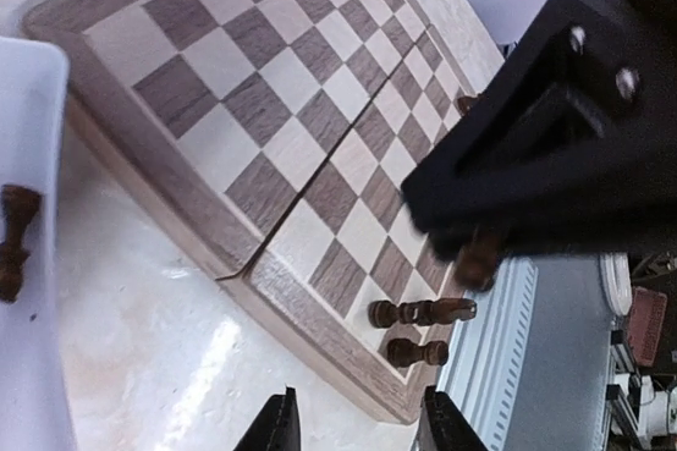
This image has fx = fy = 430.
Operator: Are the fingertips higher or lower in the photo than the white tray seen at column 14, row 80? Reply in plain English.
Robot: In the photo, the fingertips appear lower than the white tray seen at column 14, row 80.
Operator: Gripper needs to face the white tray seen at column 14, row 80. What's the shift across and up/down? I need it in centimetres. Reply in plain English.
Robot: The alignment correction needed for the white tray in the gripper frame is 13.6 cm to the left and 7.2 cm up.
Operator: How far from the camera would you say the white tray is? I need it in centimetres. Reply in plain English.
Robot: The photo places the white tray at a depth of 13.0 cm.
